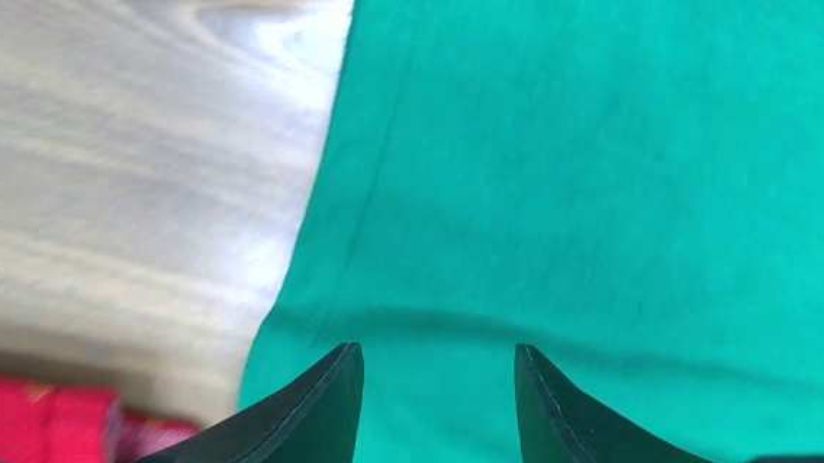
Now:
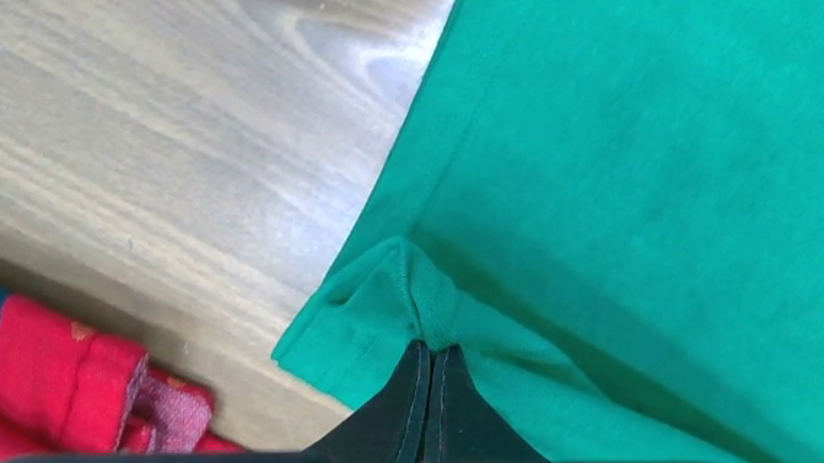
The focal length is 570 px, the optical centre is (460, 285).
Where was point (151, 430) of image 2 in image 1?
out of view
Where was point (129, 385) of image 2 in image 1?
[104, 435]
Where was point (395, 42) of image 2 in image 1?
[302, 11]
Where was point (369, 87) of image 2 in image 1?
[286, 64]
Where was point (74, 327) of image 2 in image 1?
[29, 388]
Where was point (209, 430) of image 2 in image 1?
out of view
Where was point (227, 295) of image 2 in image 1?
[188, 317]
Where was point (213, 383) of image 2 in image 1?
[196, 414]
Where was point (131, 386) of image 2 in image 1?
[106, 436]
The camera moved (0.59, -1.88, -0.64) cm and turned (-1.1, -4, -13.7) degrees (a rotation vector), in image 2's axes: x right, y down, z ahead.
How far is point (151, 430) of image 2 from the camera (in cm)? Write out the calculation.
Match in image 1: out of view, so can't triangulate
Depth ≈ 22.8 cm
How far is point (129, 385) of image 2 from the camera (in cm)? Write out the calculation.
Match in image 1: (104, 435)
Lens distortion: small
Without the rotation = (104, 435) rotated by (1.1, 4, 13.7) degrees = (135, 338)
Disparity in y = 338 - 385 = -47 px
Pixels from centre = 338 - 285 = 53 px
Depth = (focal length · move down - pixels from centre · move ahead) / disparity = (570 · (-1.88) - 53 · (-0.64)) / (-47) = (-1071.6 - (-33.92)) / (-47) = -1037.68 / (-47) = 22.1 cm
